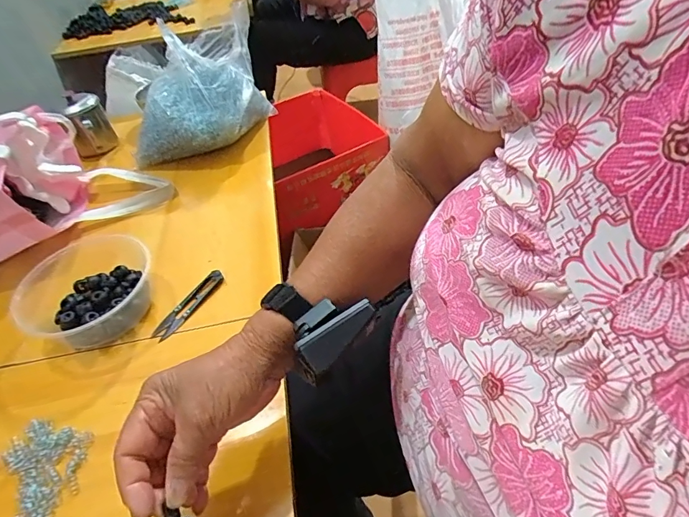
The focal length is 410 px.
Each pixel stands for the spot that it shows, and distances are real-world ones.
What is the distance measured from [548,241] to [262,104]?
68.0cm

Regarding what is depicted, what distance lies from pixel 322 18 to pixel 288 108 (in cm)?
43.9

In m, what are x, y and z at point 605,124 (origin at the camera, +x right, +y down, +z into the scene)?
(0.099, -0.051, 0.158)

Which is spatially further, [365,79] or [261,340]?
[365,79]

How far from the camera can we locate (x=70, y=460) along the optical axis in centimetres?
36.6

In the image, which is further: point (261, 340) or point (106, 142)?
point (106, 142)

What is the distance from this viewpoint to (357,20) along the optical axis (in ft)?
4.423

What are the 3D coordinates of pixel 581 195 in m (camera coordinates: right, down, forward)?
(0.096, -0.025, 0.167)

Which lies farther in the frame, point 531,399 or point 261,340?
point 261,340

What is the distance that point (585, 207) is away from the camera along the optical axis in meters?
0.166

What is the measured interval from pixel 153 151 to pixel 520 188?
0.626m

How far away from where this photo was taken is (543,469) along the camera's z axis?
0.185 metres

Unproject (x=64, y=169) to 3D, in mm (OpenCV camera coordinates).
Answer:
(-417, -133, 609)

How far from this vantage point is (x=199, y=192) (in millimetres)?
647

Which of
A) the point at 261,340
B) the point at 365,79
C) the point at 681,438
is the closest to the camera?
the point at 681,438

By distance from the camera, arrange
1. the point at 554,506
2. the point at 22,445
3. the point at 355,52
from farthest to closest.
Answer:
the point at 355,52
the point at 22,445
the point at 554,506

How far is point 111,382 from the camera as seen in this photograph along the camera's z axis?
42.0 cm

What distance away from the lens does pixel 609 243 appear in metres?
0.157

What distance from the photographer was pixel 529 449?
7.48 inches

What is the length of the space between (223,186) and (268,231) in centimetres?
12.1

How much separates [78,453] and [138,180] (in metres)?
0.416

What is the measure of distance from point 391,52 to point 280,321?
75.8 cm

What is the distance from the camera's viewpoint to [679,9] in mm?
129
